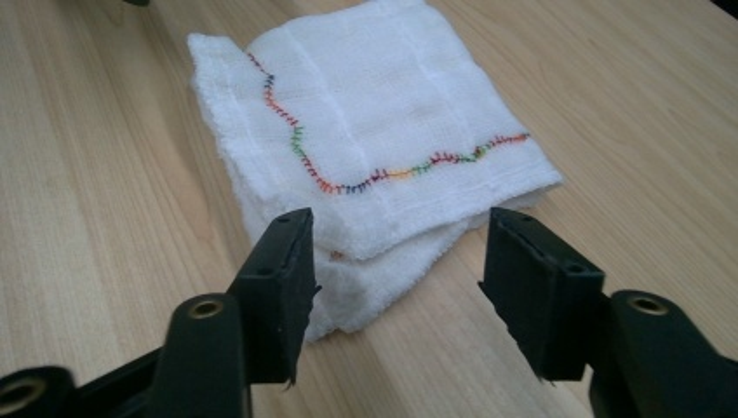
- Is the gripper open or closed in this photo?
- The gripper is open.
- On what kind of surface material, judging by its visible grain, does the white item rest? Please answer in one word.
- Wood
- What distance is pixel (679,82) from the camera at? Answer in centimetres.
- 27.3 centimeters
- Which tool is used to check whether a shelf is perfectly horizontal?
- A spirit level
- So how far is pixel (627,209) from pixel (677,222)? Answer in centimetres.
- 2.9 centimeters
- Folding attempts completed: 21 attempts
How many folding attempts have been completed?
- The number of folding attempts completed is 21.
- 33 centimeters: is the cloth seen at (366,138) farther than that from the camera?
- no
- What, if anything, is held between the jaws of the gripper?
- Nothing at all
